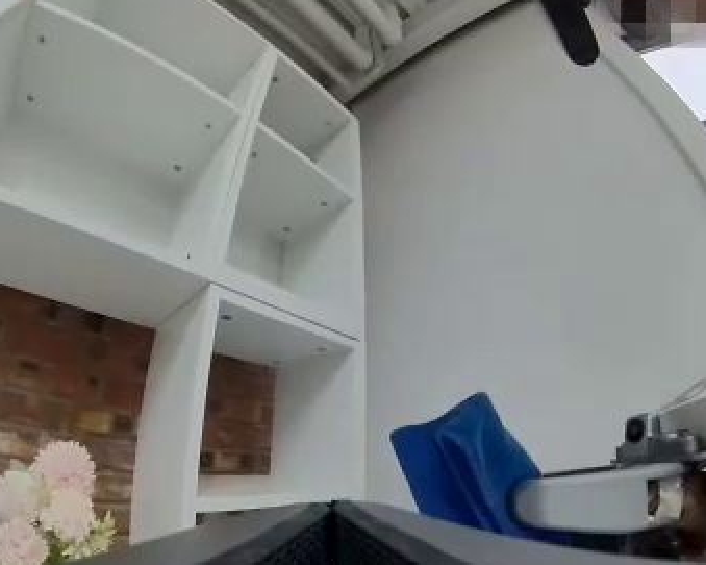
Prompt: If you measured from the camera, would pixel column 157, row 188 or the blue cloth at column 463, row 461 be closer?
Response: blue cloth at column 463, row 461

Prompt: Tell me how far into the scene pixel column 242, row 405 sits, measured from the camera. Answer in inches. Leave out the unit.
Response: 25.6

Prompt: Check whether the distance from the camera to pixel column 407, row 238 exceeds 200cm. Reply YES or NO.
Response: NO

